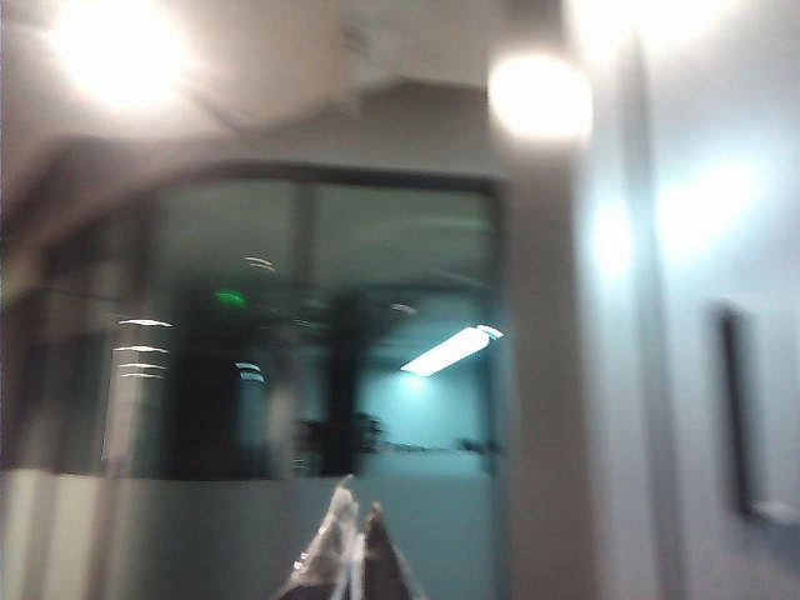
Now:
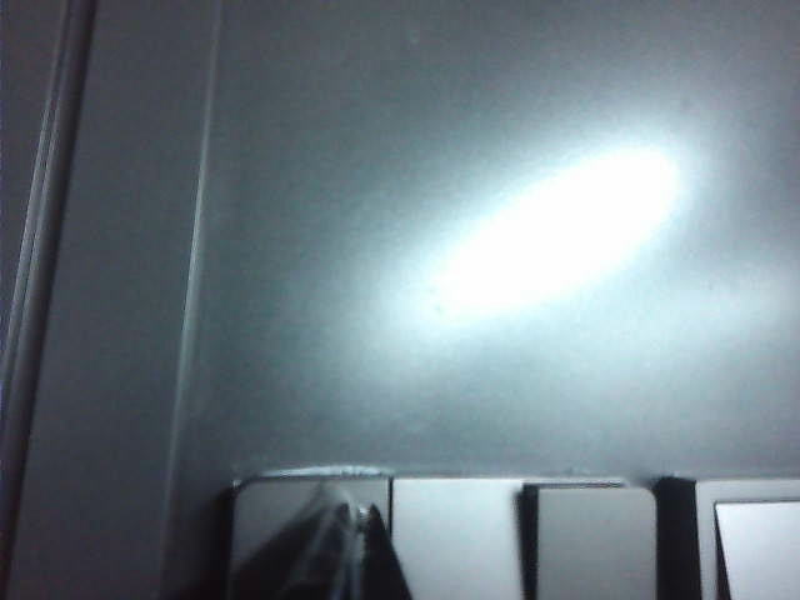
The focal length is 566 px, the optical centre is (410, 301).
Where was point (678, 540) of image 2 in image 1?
out of view
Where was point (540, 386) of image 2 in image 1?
out of view
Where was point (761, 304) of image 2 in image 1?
out of view
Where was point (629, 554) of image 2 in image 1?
out of view
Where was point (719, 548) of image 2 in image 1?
out of view
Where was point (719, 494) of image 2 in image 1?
out of view
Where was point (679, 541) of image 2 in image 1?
out of view
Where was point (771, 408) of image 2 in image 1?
out of view
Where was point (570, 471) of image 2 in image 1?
out of view
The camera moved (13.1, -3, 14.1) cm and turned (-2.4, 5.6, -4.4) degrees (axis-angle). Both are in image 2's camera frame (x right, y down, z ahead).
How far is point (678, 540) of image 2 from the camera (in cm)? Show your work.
In image 1: out of view, so can't triangulate
Estimated depth ≈ 14.0 cm
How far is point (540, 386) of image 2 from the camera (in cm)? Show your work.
In image 1: out of view, so can't triangulate
Estimated depth ≈ 15.4 cm
